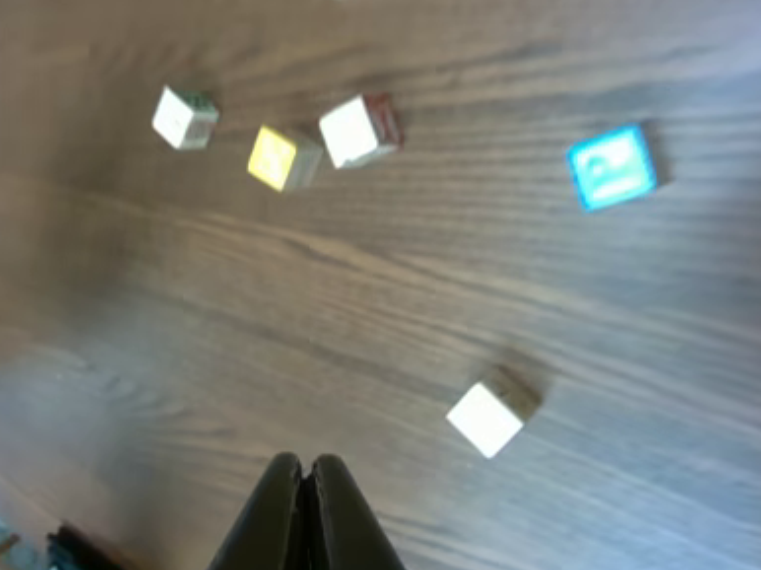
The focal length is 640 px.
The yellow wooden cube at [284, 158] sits 0.383 metres from the camera.
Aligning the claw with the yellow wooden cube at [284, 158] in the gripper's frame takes 0.013 metres to the left and 0.036 metres down.
